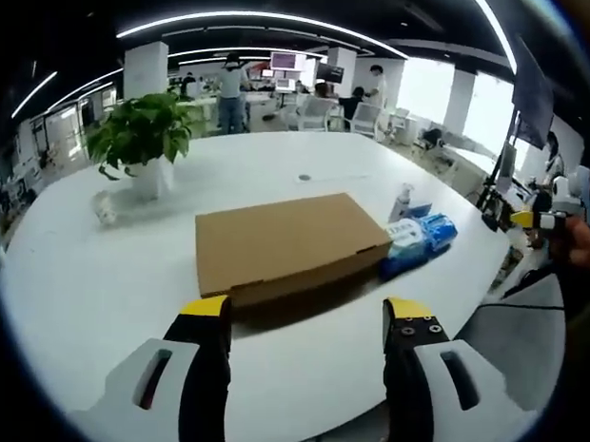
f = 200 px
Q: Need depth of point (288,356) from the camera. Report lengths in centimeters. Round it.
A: 23
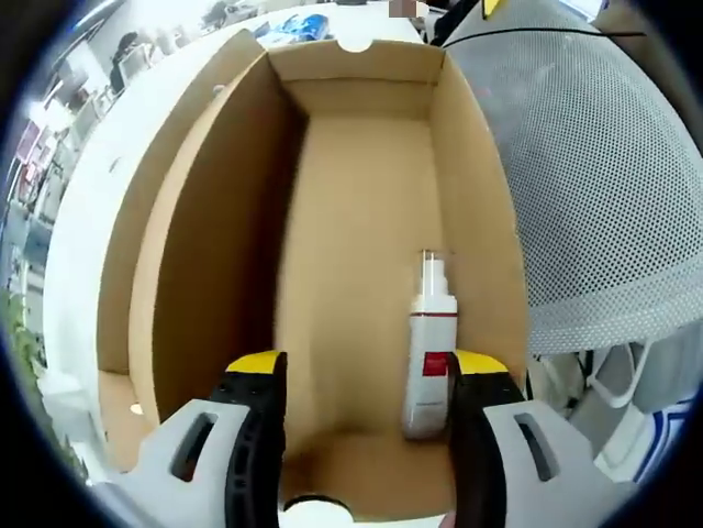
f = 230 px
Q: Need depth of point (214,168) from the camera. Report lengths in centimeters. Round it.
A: 11
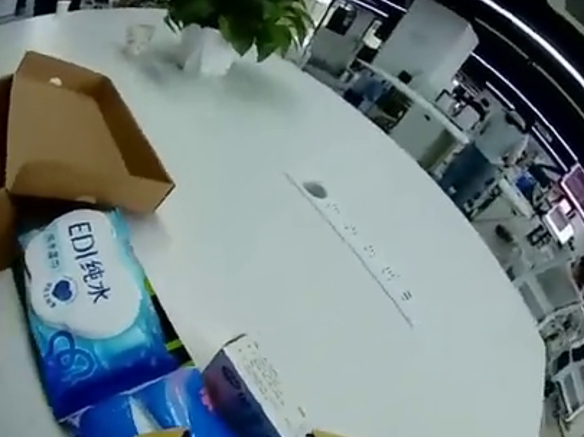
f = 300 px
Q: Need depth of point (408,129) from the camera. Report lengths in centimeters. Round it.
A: 290
